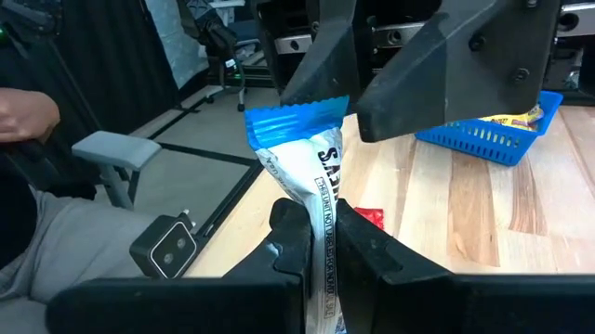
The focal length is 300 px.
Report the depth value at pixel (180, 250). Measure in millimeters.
Depth: 282mm.
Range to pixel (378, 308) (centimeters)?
Somewhere near 6.3cm.
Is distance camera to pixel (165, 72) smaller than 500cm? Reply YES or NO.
YES
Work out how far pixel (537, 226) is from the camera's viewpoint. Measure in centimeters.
28.9cm or so.
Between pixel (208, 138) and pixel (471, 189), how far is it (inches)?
I'd say 79.7in.
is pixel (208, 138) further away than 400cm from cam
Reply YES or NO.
NO
